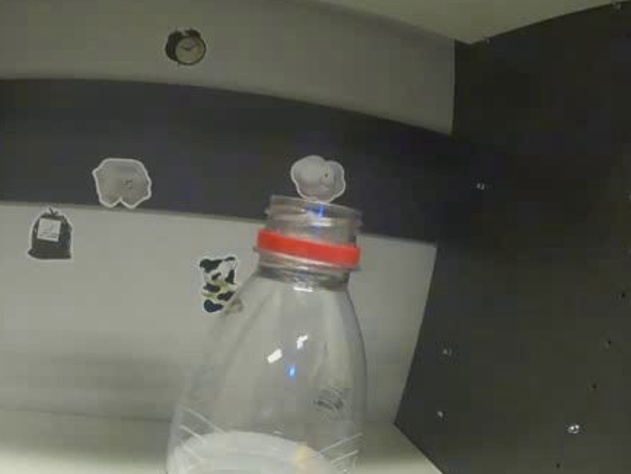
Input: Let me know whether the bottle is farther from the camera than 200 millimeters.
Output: no
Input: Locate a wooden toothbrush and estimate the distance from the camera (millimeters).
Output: I don't see a wooden toothbrush.
